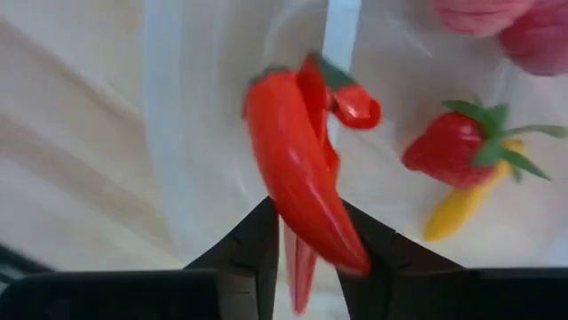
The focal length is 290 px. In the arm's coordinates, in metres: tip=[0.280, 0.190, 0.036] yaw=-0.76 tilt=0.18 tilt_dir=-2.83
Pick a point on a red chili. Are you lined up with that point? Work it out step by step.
Red chili: at (302, 188)
Spot straight below the gripper: (309, 156)
Error right in the image ≈ -0.004 m
Error up in the image ≈ 0.026 m, after correcting for the viewing angle (in raw pixels, the point is below the landing spot)
Image right, in the arm's axes = (cos(yaw), sin(yaw)) = (cos(-0.76), sin(-0.76)) = (0.725, -0.689)
Image up, in the arm's axes = (-sin(yaw), cos(yaw)) = (0.689, 0.725)
Move = error right * image right + error up * image up = -0.004 * (0.725, -0.689) + 0.026 * (0.689, 0.725) = (0.015, 0.022) m
Goal = tip + move = (0.280, 0.190) + (0.015, 0.022) = (0.295, 0.212) m
Length of the move = sqrt(0.015^2 + 0.022^2) = 0.027 m
Lined up (within 0.02 m)? 0.027 >= 0.02, so no
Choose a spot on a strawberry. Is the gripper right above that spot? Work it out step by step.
Strawberry: at (453, 151)
Spot straight below the gripper: (309, 156)
Error right in the image ≈ 0.055 m
Error up in the image ≈ 0.018 m
Image right, in the arm's axes = (cos(yaw), sin(yaw)) = (cos(-0.76), sin(-0.76)) = (0.725, -0.689)
Image up, in the arm's axes = (-sin(yaw), cos(yaw)) = (0.689, 0.725)
Move = error right * image right + error up * image up = 0.055 * (0.725, -0.689) + 0.018 * (0.689, 0.725) = (0.052, -0.025) m
Goal = tip + move = (0.280, 0.190) + (0.052, -0.025) = (0.332, 0.165) m
Length of the move = sqrt(0.052^2 + (-0.025)^2) = 0.058 m
Lined up (within 0.02 m)? 0.058 >= 0.02, so no
